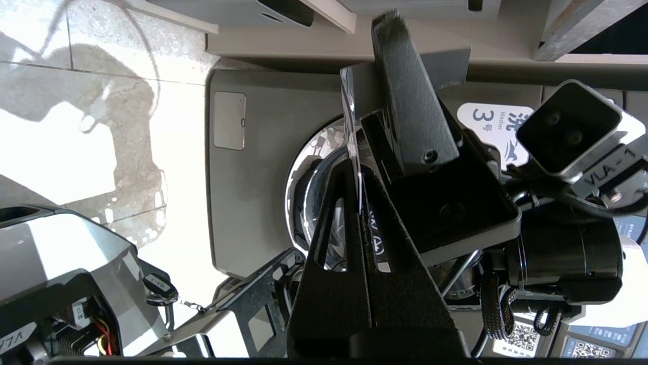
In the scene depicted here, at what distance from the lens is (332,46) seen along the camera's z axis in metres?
0.767

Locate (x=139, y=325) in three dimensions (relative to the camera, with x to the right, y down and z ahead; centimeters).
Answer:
(-32.4, 24.7, 57.8)

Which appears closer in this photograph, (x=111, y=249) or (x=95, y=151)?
(x=111, y=249)

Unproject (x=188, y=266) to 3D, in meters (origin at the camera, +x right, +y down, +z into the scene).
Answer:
(-0.425, 0.254, 1.038)

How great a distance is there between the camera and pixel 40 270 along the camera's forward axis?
1.414ft

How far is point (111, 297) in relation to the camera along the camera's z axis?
0.527 meters

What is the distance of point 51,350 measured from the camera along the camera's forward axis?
53.2 cm

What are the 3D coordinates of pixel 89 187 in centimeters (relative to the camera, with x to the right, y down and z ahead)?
(-52.1, 0.5, 73.1)

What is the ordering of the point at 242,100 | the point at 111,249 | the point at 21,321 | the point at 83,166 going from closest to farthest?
the point at 21,321 → the point at 111,249 → the point at 83,166 → the point at 242,100

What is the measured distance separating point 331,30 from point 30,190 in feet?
2.289

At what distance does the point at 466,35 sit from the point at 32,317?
2.682 feet

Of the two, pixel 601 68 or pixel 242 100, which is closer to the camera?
pixel 601 68

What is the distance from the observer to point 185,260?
1.026 m

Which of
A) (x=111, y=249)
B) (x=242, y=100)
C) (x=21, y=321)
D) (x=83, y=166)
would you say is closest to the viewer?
(x=21, y=321)

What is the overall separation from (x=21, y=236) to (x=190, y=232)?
2.062 feet

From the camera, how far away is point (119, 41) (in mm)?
763

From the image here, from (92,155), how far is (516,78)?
3.005 feet

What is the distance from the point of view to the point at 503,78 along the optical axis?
2.187 feet

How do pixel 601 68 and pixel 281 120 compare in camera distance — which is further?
pixel 281 120

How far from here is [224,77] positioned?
2.947 feet

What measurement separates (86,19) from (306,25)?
463mm

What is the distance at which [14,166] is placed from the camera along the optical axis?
0.603 m

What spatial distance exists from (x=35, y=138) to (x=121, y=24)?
1.054ft
